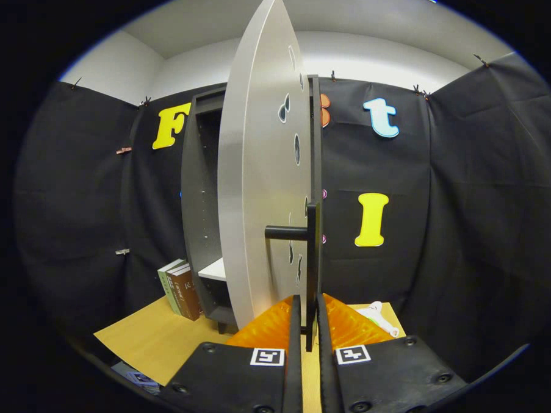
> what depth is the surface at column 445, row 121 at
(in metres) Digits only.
0.587
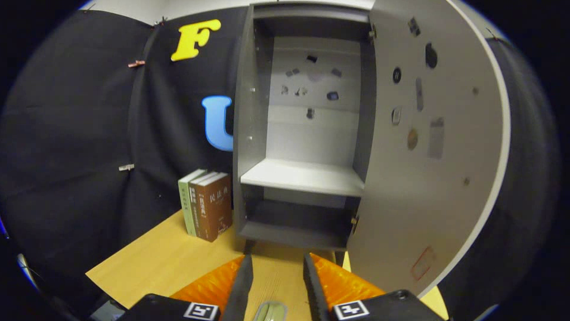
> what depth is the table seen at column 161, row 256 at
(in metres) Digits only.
0.435
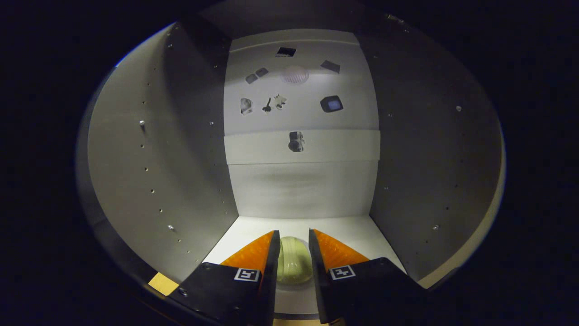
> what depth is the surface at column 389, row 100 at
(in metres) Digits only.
0.205
